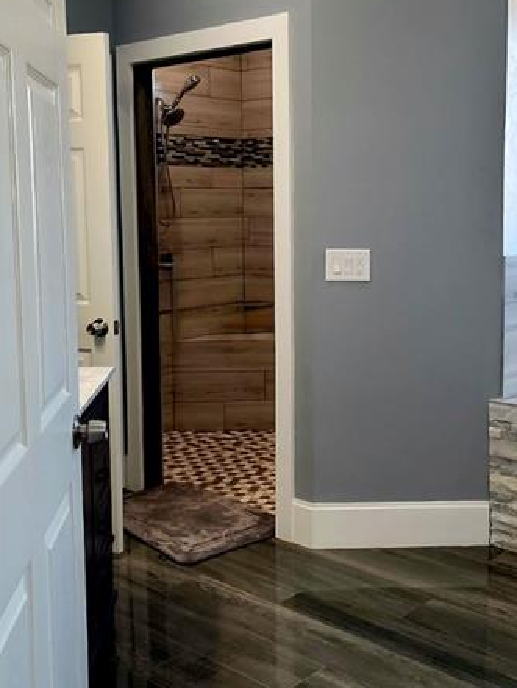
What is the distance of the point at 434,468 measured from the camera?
3300 mm

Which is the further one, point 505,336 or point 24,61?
point 505,336

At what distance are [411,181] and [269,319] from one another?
2.69 meters

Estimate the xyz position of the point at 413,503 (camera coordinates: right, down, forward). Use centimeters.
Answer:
(61, 63, 332)

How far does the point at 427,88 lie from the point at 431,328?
913 mm

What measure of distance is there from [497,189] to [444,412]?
89cm

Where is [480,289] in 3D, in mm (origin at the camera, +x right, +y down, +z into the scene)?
(856, -211, 3192)

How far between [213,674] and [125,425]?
1.66m

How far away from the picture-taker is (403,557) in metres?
3.23

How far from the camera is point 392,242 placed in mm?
3172

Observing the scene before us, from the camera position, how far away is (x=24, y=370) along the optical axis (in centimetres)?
130

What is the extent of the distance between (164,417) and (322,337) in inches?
89.3

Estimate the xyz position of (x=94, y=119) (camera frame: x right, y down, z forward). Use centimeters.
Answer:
(-63, -87, 328)

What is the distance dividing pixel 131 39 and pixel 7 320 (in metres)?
2.86

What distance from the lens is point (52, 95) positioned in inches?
60.9

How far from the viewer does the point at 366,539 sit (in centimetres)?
333

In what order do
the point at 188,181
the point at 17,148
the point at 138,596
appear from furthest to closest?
1. the point at 188,181
2. the point at 138,596
3. the point at 17,148

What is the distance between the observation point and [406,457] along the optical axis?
3.29m

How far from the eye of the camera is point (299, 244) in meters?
3.24

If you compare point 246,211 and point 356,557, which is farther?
point 246,211

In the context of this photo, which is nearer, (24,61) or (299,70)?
(24,61)

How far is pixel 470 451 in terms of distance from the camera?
10.8 ft

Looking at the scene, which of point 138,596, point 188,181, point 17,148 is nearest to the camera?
point 17,148
